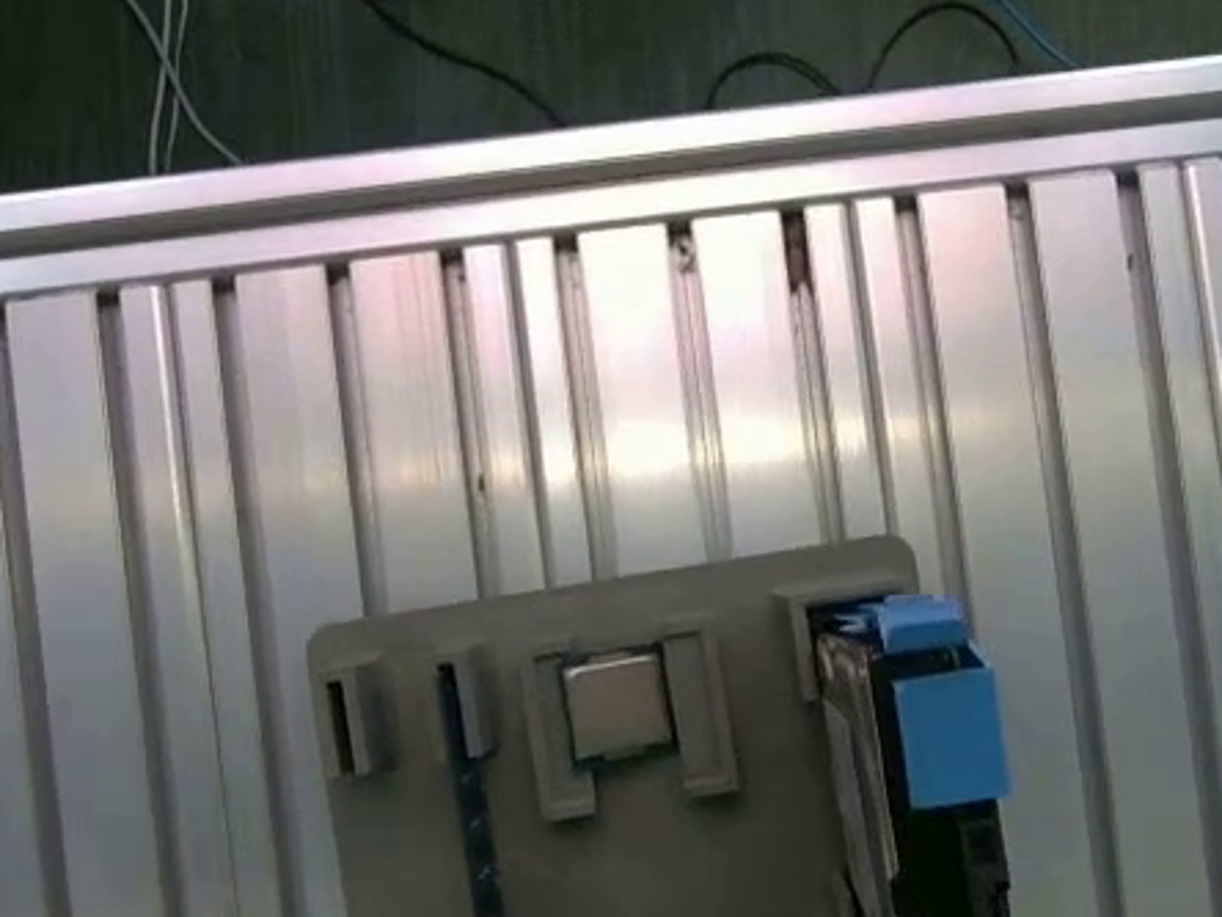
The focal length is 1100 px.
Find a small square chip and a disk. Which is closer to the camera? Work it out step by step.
Small square chip: at (609, 706), depth ≈ 35.8 cm
Disk: at (931, 731), depth ≈ 21.7 cm
Comparison: 21.7 < 35.8
Closer to the camera: disk
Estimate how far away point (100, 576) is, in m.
0.374
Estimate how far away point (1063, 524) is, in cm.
38.5
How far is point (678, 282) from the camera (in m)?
0.390
